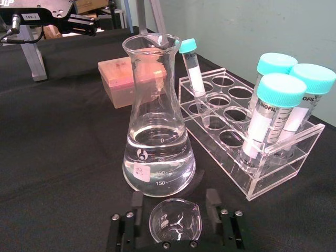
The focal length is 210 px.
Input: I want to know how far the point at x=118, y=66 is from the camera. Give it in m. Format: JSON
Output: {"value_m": 0.361}
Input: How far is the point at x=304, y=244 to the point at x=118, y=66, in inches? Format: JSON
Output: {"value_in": 13.5}
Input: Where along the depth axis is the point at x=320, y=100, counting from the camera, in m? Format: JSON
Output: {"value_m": 0.568}
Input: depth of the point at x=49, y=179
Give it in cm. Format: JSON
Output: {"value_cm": 24.1}
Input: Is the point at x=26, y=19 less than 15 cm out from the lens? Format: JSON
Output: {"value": false}
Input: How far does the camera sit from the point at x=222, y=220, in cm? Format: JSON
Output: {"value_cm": 13.0}
